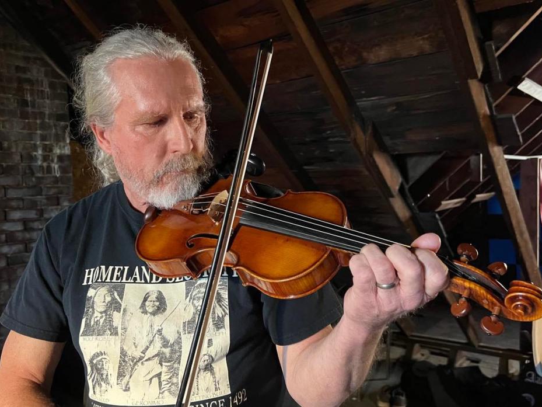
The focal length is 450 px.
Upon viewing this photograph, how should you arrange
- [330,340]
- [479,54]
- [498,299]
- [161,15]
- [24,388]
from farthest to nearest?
1. [161,15]
2. [479,54]
3. [24,388]
4. [330,340]
5. [498,299]

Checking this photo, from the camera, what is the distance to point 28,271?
1.25 m

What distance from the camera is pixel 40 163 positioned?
3.07 metres

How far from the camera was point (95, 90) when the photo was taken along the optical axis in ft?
4.16

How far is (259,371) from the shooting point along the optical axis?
1.11m

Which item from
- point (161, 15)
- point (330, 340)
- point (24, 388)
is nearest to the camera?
point (330, 340)

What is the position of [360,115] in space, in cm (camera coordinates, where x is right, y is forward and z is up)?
(45, 226, 43)

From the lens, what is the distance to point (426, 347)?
155 inches

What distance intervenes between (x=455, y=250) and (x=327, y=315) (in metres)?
4.67

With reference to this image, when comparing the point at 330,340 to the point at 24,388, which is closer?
the point at 330,340

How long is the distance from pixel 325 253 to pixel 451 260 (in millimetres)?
238

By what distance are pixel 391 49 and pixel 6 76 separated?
241cm

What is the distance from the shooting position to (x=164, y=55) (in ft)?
3.91

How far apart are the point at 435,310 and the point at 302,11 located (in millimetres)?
4538

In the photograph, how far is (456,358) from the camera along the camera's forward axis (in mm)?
3707

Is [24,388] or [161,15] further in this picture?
[161,15]

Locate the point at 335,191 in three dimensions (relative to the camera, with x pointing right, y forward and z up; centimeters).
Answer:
(40, 281, 8)

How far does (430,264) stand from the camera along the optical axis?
74 cm

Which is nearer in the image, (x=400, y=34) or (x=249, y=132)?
(x=249, y=132)

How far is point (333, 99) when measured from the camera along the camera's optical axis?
2079 mm

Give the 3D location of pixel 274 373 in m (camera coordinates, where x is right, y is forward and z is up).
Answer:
(0.01, 1.14, -0.43)

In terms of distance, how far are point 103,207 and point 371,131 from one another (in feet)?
4.74

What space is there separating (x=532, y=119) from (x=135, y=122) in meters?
3.04
